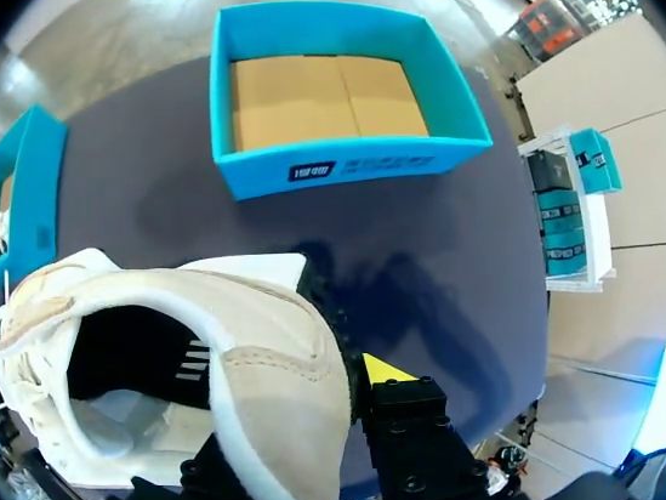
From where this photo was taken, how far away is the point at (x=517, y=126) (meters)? 1.627 meters
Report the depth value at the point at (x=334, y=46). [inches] 15.0 inches
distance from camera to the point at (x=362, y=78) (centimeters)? 41.5 centimeters
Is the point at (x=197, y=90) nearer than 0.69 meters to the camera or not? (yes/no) yes
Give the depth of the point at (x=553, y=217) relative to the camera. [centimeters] 97.2 centimeters
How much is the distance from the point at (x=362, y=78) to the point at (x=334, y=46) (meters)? 0.088 meters
